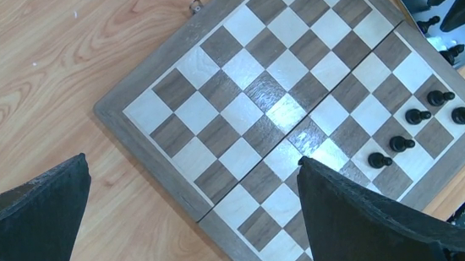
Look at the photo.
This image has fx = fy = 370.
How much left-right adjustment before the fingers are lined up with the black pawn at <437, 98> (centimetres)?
right 23.3 cm

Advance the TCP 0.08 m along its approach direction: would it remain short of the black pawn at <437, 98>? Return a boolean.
true

